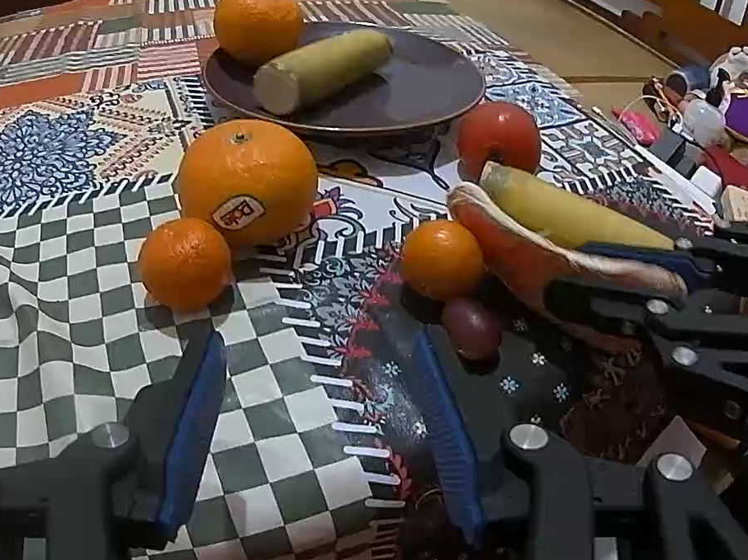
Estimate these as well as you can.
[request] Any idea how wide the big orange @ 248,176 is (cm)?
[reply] Just about 5.9 centimetres.
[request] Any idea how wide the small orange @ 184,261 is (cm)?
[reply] Just about 3.6 centimetres.
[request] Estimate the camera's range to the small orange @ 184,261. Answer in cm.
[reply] 18.5 centimetres or so.
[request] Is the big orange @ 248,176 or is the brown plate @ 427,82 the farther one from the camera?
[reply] The brown plate, I'd say.
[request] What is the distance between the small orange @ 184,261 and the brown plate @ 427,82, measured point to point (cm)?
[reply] About 24.3 centimetres apart.
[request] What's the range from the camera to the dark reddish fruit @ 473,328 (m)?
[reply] It's about 0.178 metres away.
